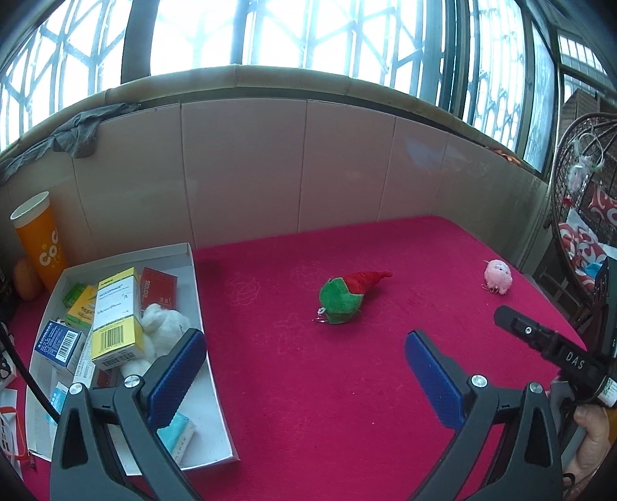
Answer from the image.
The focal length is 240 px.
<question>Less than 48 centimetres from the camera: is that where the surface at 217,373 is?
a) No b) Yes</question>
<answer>b</answer>
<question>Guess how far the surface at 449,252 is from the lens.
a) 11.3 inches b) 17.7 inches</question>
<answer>b</answer>
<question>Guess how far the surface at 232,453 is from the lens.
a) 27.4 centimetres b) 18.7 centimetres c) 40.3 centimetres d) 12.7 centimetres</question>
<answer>d</answer>
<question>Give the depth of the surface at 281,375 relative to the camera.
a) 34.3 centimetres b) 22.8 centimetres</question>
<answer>b</answer>
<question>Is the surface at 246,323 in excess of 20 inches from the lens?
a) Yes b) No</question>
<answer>b</answer>
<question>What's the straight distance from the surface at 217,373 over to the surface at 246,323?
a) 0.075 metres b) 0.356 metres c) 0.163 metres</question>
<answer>a</answer>
